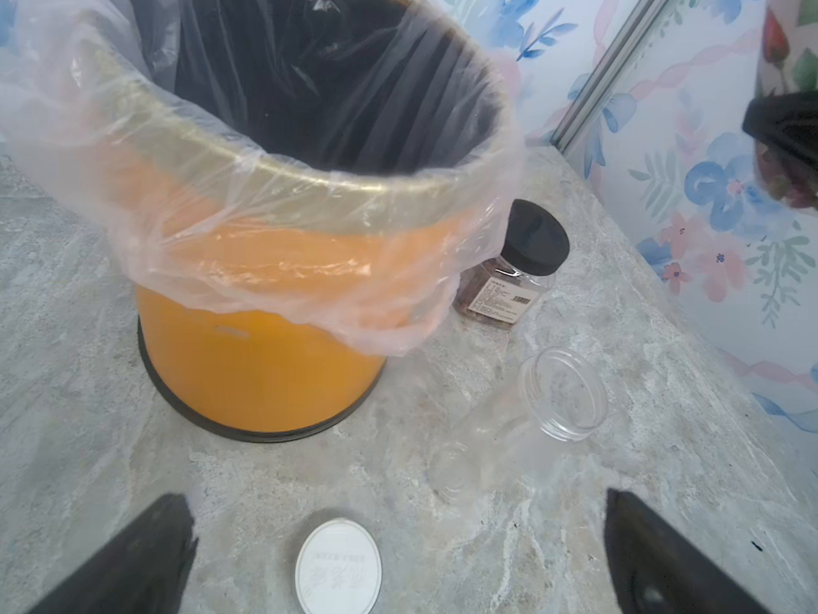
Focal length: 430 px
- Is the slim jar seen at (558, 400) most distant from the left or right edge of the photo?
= left
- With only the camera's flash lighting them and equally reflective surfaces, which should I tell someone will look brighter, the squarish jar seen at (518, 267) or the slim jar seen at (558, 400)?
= the slim jar
